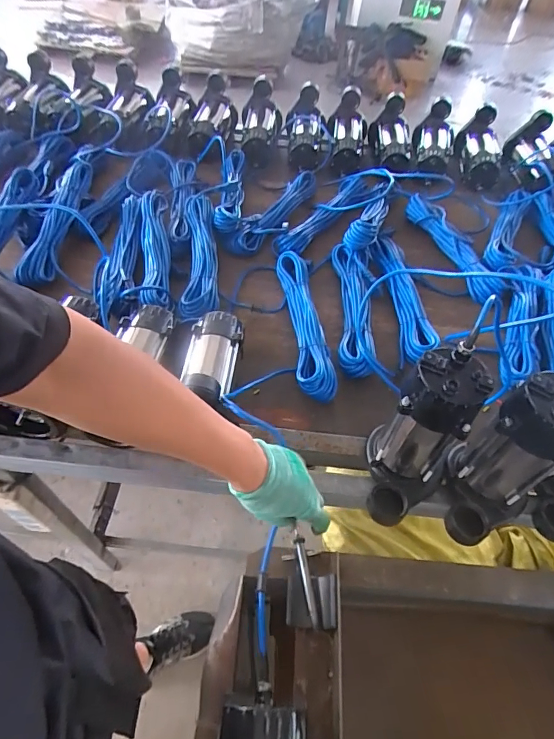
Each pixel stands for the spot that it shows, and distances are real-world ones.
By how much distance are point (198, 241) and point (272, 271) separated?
17.1cm

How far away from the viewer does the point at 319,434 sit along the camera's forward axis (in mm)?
705

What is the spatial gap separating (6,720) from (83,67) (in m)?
1.432

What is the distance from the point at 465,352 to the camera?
1.649 ft

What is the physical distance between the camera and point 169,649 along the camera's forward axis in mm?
1091

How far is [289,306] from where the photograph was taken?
32.23 inches

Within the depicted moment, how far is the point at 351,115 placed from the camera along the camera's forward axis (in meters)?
1.207

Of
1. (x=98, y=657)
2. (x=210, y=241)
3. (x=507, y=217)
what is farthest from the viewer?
(x=507, y=217)

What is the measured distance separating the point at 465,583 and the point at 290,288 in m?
0.588

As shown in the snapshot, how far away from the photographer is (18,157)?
109.0cm

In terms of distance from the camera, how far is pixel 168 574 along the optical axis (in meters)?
1.242

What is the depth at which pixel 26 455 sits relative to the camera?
0.643m

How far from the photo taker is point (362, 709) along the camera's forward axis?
2.176ft

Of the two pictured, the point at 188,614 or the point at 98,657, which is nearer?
the point at 98,657

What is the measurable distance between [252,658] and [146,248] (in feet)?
2.418

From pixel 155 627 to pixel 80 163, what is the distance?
4.002ft

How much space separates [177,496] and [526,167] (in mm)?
1394

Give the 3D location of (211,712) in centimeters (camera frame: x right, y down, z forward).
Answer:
(-7.3, 38.2, 47.2)

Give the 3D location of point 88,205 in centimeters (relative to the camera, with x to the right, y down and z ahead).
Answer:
(-44.3, -38.6, 99.6)

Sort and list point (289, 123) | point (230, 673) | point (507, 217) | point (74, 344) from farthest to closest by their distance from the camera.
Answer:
point (289, 123), point (507, 217), point (230, 673), point (74, 344)

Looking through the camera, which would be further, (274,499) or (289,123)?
(289,123)

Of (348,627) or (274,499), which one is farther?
(348,627)

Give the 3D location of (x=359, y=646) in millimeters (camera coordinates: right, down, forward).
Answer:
(138, 460, 704)
